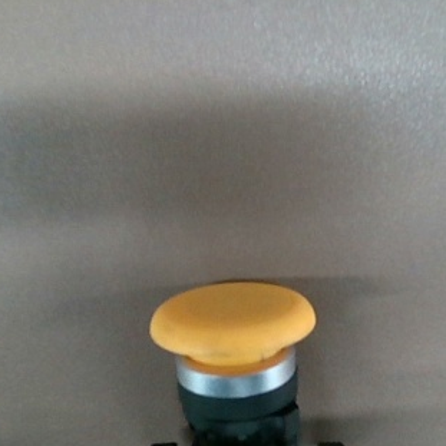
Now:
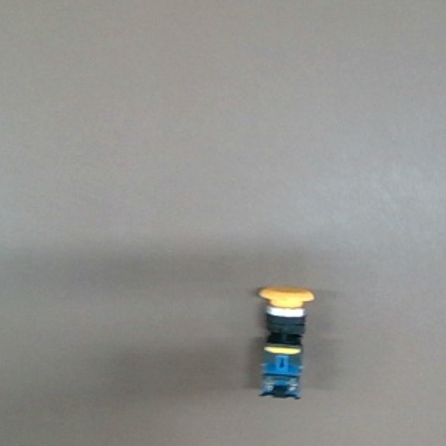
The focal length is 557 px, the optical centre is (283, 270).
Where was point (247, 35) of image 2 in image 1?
out of view
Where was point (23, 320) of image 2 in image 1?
out of view
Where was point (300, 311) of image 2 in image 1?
[274, 374]
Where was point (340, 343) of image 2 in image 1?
[396, 425]
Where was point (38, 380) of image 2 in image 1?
out of view
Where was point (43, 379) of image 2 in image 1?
out of view
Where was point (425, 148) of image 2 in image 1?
out of view
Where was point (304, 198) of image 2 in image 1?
[251, 10]
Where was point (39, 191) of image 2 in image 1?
out of view
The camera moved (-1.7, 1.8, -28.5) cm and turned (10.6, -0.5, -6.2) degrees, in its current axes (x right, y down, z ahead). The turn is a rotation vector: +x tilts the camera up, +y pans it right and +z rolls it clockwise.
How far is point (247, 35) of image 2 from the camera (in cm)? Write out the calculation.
In image 1: out of view, so can't triangulate
Estimated depth ~ 41.3 cm
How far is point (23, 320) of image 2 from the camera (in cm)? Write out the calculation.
In image 1: out of view, so can't triangulate
Estimated depth ~ 43.4 cm
